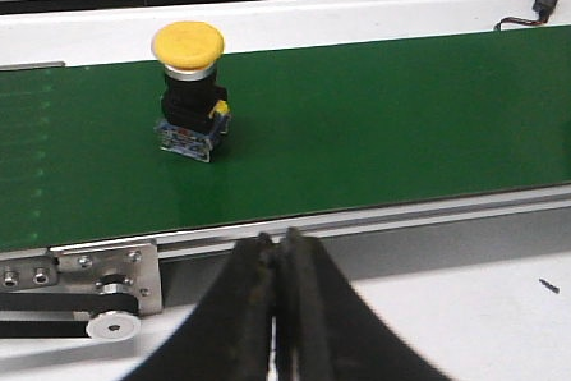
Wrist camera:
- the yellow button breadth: 1.4 inches.
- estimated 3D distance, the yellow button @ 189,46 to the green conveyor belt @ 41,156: 4.5 inches.
